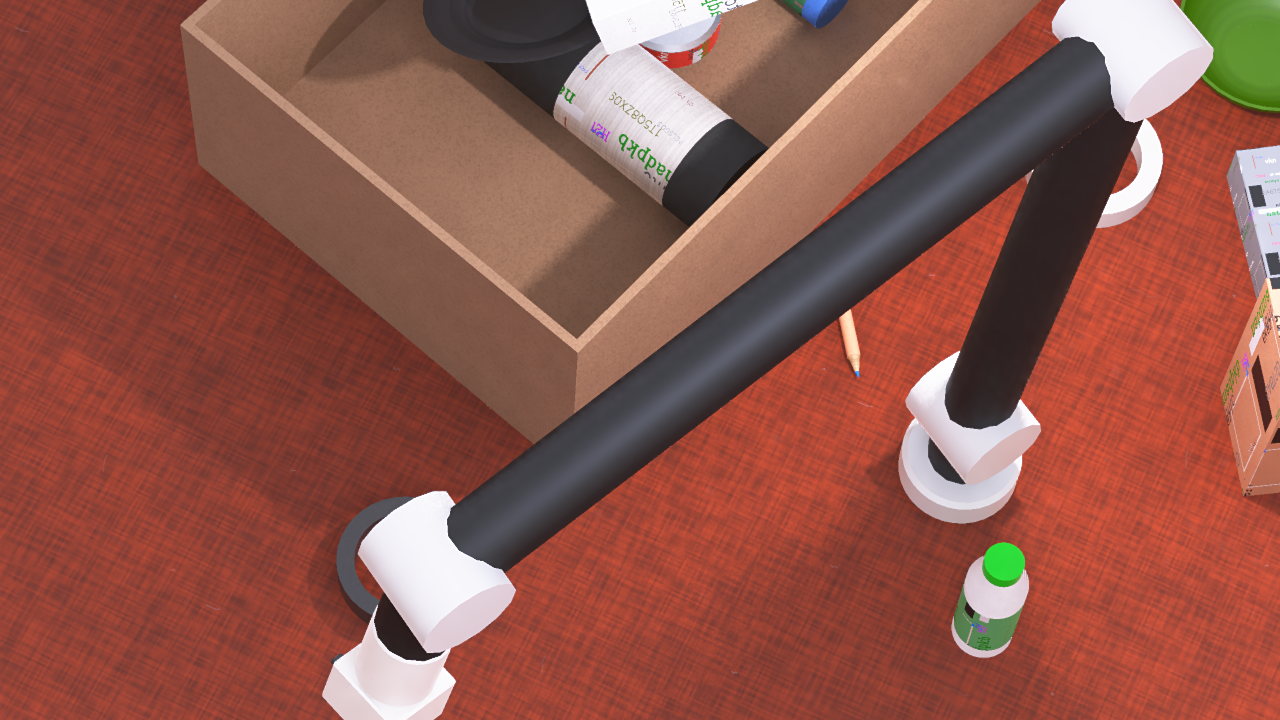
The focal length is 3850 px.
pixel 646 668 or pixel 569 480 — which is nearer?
pixel 569 480

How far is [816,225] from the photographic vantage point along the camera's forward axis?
10.096ft

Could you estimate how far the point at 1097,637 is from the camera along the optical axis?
2.94 metres

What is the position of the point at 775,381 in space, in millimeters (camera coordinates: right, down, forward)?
(106, 17, 3019)

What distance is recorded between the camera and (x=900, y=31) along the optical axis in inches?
114.35

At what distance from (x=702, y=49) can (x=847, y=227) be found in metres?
0.71

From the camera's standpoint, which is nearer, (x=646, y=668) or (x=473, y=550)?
(x=473, y=550)

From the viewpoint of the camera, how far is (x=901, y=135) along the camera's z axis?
3.10 m

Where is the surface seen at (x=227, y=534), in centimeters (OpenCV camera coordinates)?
(-31.5, 13.3, 294.5)

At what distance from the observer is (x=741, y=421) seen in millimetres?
3003

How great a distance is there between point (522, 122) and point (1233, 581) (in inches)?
26.54

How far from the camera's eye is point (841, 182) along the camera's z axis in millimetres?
3052

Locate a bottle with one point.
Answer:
(991,601)

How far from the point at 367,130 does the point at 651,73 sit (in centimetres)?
24.0

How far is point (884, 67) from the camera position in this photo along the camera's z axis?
2.93 meters

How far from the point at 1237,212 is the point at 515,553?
885 millimetres

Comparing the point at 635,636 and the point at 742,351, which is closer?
the point at 742,351

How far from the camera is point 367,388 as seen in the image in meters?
3.00
